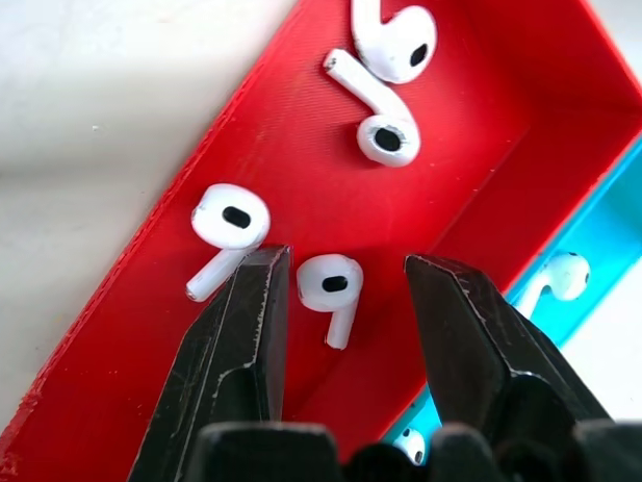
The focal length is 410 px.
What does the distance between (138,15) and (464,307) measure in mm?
91

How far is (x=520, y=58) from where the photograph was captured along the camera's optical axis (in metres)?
0.099

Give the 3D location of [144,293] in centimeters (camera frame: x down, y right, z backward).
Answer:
(1.3, -4.4, -10.3)

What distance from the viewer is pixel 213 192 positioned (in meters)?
0.092

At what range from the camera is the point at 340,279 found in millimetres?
106

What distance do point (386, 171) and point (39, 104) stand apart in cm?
8.2

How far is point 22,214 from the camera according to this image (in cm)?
9.4

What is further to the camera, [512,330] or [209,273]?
[209,273]

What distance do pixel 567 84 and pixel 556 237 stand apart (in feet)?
0.122

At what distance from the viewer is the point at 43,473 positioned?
0.087 meters

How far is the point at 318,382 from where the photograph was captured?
4.88 inches

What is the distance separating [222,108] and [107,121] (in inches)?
1.02

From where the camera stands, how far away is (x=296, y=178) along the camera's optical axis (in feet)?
0.340

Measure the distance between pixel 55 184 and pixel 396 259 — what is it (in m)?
0.088

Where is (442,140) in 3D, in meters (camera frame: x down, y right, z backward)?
(-0.027, 0.033, -0.111)

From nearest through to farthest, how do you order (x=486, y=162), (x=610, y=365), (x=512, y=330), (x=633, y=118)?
(x=512, y=330) → (x=633, y=118) → (x=486, y=162) → (x=610, y=365)

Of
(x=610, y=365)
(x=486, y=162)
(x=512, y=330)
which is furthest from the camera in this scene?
(x=610, y=365)

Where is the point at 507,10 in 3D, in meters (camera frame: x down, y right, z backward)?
(-0.051, 0.041, -0.089)

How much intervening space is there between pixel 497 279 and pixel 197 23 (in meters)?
0.089

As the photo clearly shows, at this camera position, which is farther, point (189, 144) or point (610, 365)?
point (610, 365)

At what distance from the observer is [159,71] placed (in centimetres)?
9.2

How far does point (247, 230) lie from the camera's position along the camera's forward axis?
0.299ft

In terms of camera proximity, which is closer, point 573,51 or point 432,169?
point 573,51
